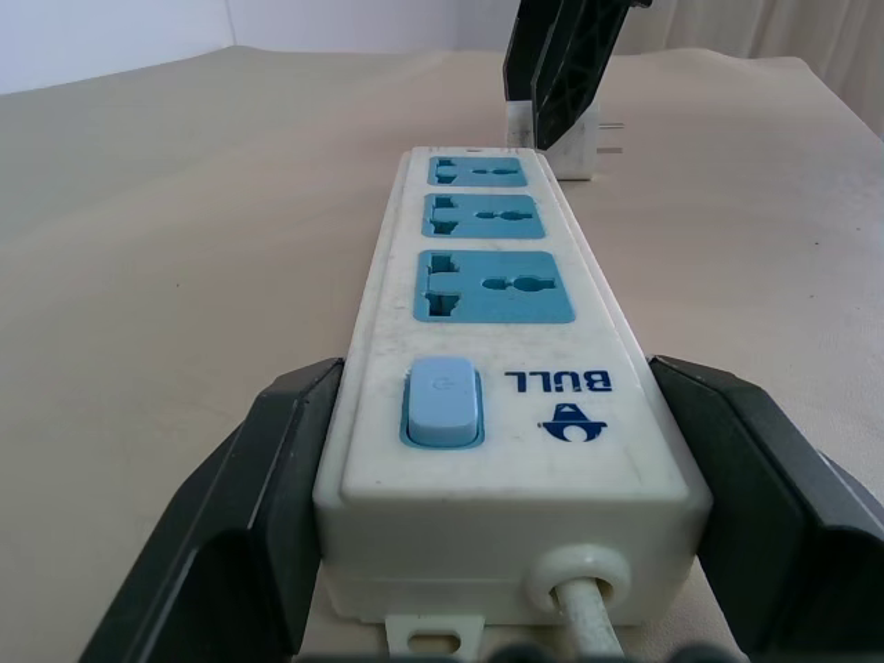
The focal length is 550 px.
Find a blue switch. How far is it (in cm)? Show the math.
Position in the image: (444, 406)
Endpoints: (406, 402), (479, 402)
Span in the image = 479 - 406 = 73 px
Physical span: about 1.1 cm
Depth = focal length * physical span / span in the image = 550 * 1.1 / 73 = 8.3 cm
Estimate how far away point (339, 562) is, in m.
0.08
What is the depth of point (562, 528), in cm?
7.5
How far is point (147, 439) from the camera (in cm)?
12.0
